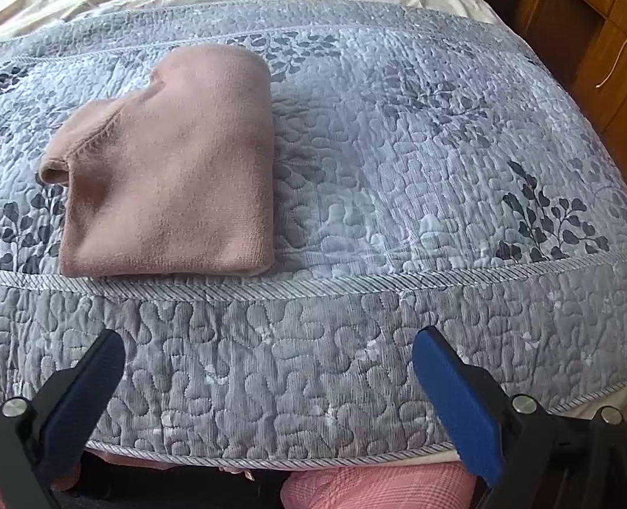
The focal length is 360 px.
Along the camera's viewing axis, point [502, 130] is 438 mm out.
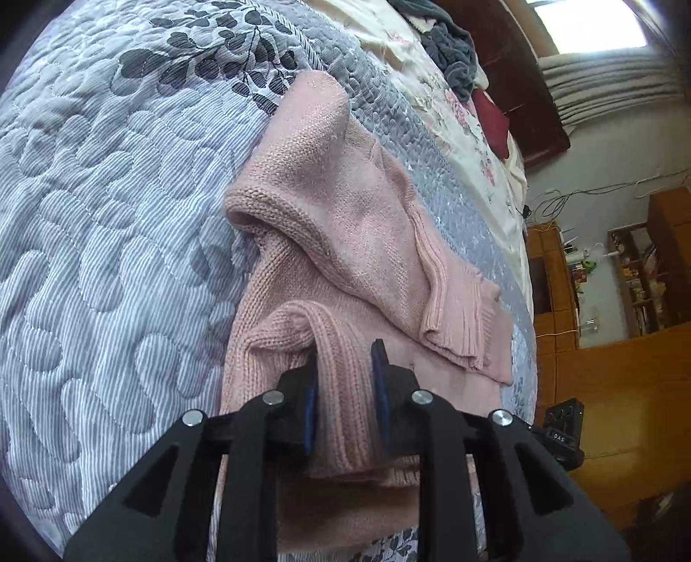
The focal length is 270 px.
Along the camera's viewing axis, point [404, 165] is 327 mm out.
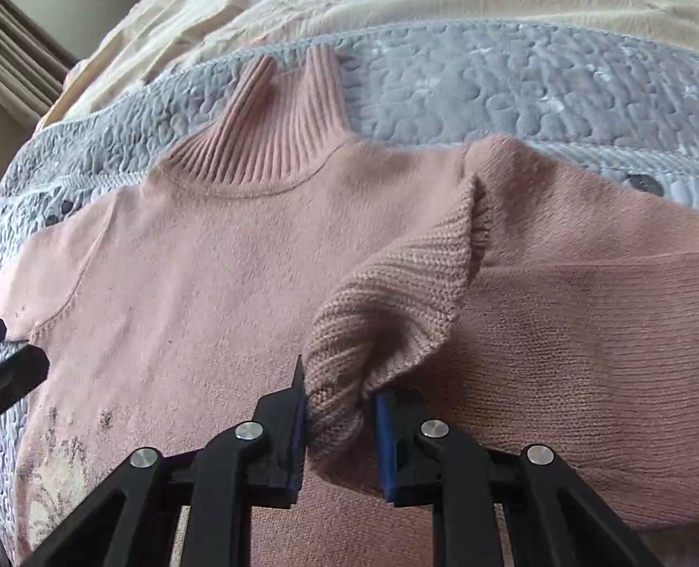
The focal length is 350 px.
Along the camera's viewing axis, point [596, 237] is 140 mm out.
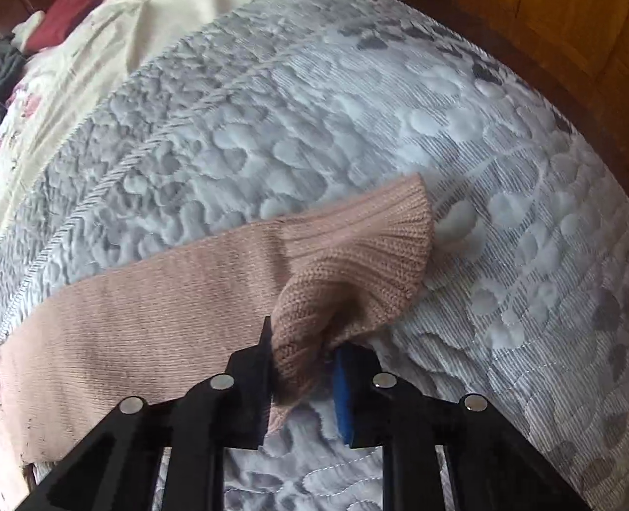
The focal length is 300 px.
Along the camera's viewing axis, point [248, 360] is 92 mm out.
